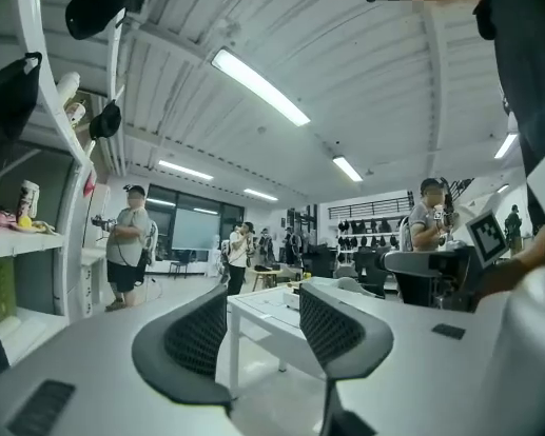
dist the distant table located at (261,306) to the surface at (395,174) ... 4.4 m.
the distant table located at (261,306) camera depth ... 0.8 m.
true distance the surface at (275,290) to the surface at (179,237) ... 4.3 m.
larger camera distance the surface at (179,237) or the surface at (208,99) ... The surface at (179,237).
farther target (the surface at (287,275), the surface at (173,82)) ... The surface at (287,275).
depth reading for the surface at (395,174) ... 3.4 m.
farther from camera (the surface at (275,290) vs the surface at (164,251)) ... The surface at (164,251).
